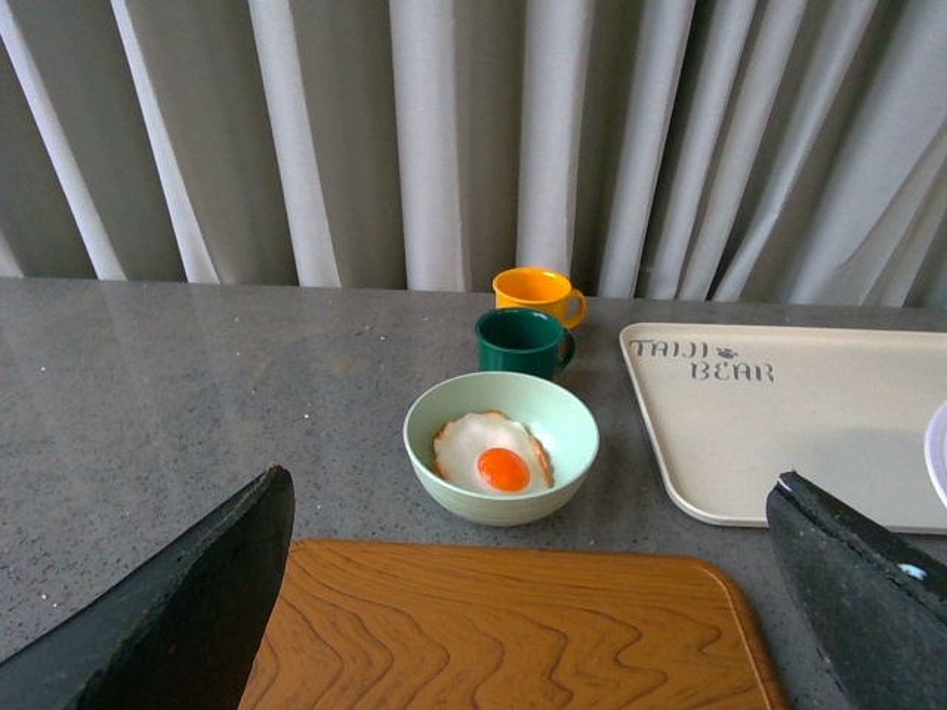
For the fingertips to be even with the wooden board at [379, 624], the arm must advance 4.9 inches.
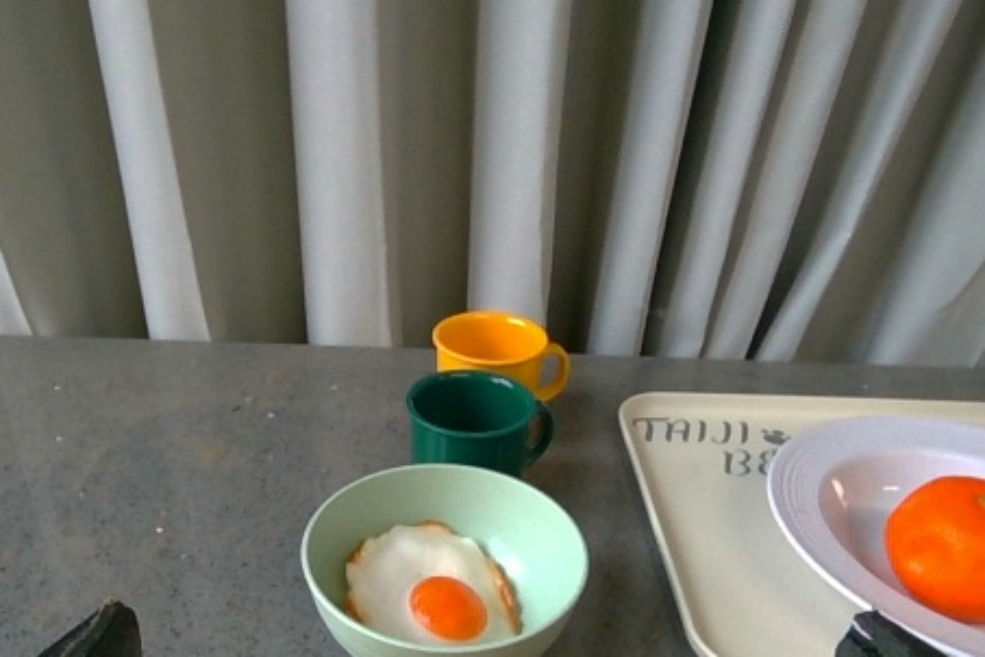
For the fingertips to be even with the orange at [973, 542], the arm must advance 9.9 inches.
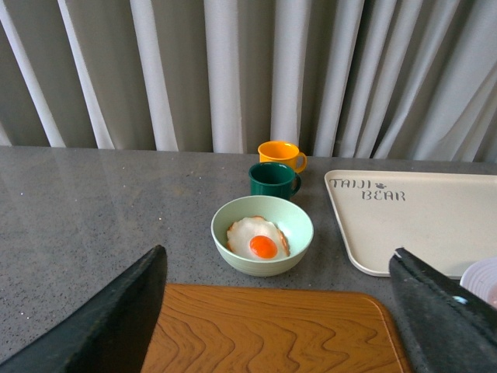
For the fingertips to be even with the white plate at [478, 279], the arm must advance 6.9 inches.
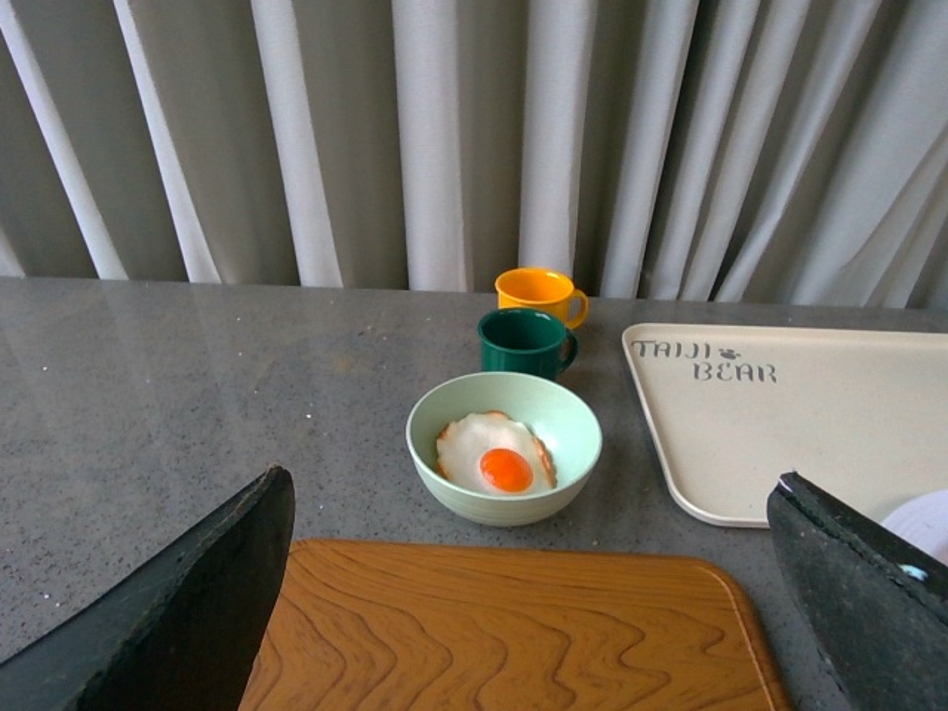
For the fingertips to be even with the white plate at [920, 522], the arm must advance 7.2 inches.
